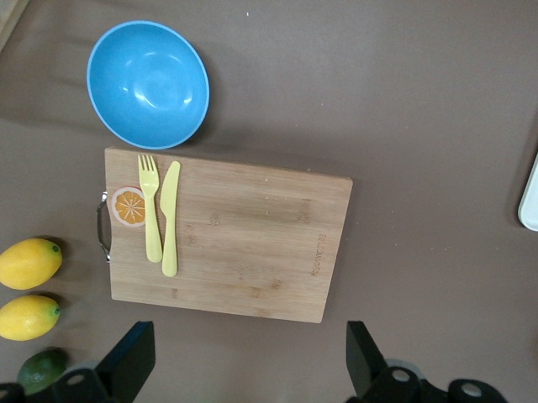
Any idea how wide the orange located at <128, 199> is, in centimetres? 4.5cm
How far is the orange located at <128, 199> from where the picture was taken, in centimetres? 44.0cm
